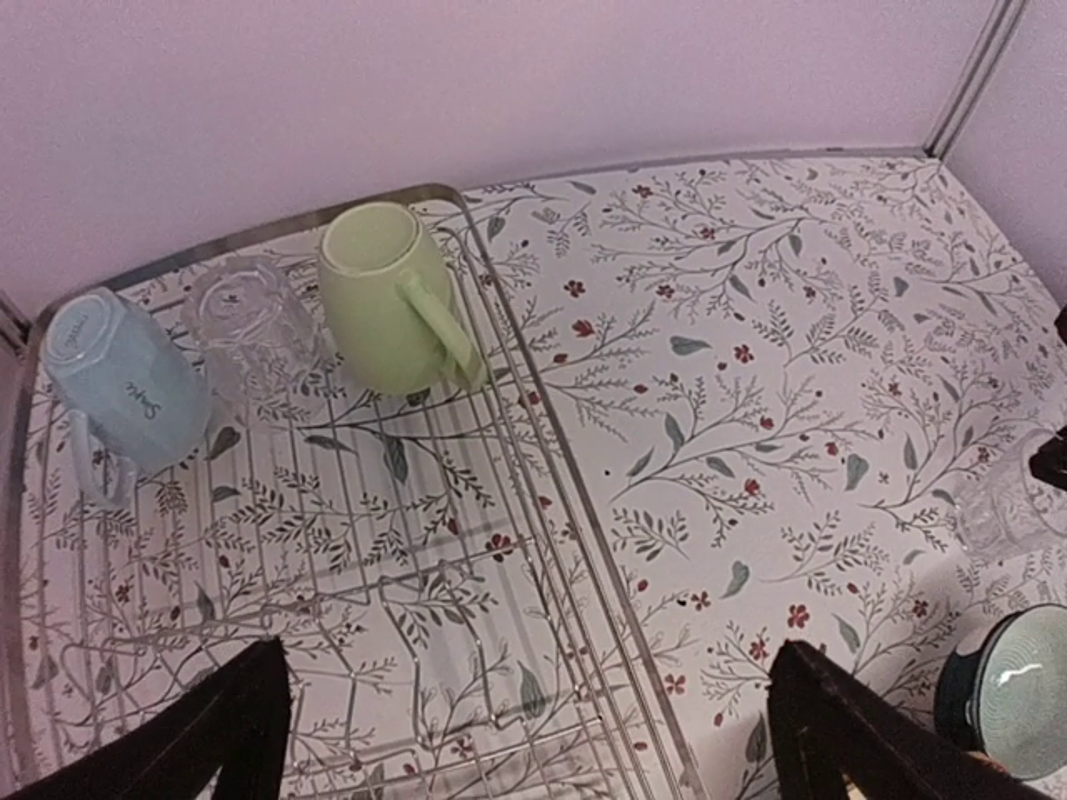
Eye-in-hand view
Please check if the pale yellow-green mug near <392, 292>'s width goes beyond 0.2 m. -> No.
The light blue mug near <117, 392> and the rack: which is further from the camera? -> The rack.
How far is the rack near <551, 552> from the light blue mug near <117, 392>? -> 0.271 m.
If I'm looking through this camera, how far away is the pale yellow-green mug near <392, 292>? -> 0.284 m.
